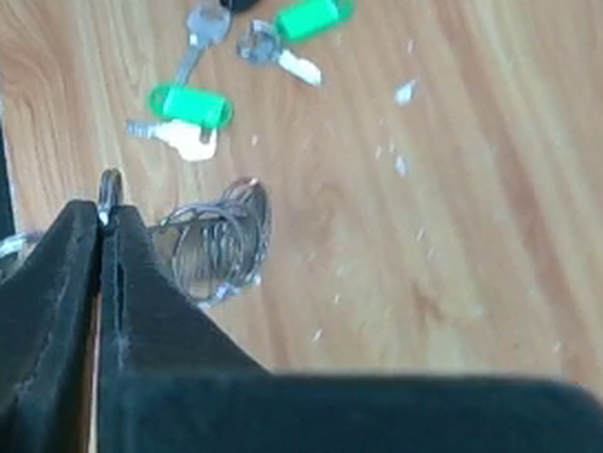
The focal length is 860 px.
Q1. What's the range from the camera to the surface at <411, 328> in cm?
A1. The distance from the camera to the surface at <411, 328> comes out to 45.7cm.

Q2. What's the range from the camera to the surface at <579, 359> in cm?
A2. The distance from the camera to the surface at <579, 359> comes out to 45.7cm.

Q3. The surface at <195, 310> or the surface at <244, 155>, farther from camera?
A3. For the surface at <195, 310> versus the surface at <244, 155>, the deeper object is the surface at <244, 155>.

